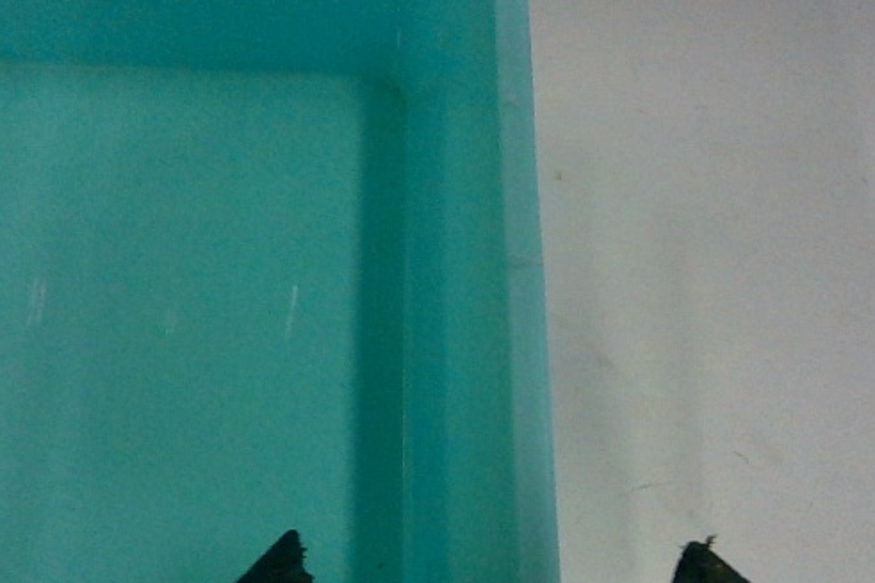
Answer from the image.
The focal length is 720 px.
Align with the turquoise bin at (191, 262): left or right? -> left
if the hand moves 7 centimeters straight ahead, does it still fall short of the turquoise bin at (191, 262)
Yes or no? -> Yes
